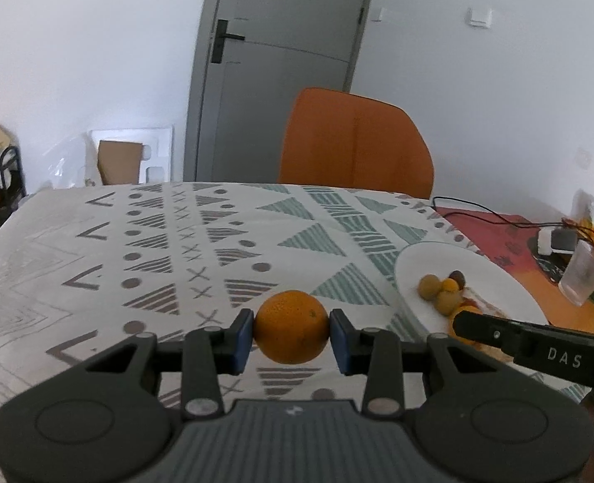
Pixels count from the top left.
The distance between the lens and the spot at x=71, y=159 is 115.3 centimeters.
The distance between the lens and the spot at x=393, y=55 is 126.9 centimeters.
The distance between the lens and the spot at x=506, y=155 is 81.6 centimeters.
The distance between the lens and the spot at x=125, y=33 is 108.1 centimeters.
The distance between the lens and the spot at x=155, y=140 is 142.8 centimeters.
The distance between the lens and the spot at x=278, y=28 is 133.0 centimeters.
